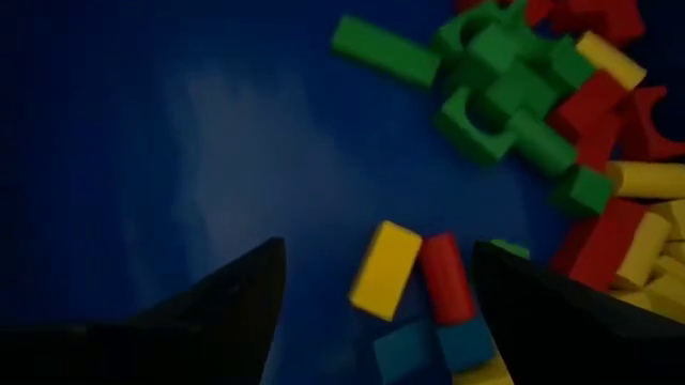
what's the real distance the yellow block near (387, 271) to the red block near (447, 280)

4.1 centimetres

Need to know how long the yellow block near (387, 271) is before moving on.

6.1 centimetres

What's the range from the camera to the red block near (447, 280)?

23.4 centimetres

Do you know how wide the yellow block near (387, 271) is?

3.2 centimetres

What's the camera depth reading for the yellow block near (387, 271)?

23.1 centimetres

